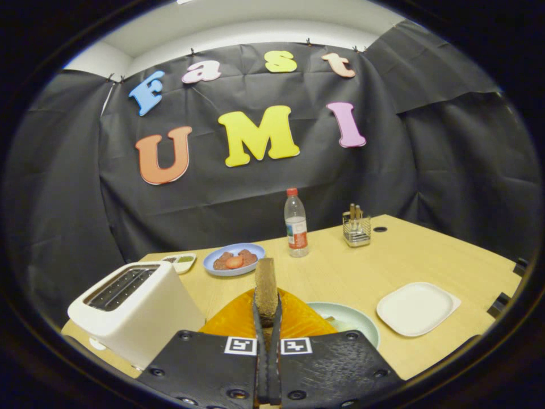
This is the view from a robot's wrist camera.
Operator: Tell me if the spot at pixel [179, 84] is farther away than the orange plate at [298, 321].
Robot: yes
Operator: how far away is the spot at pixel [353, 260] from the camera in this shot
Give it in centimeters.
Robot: 44.9 centimeters
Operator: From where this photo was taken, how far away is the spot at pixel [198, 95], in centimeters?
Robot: 75.5 centimeters
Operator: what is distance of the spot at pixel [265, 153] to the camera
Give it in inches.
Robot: 33.2 inches
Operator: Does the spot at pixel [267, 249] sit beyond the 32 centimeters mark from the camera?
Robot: yes
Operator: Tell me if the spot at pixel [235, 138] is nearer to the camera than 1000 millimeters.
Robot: yes
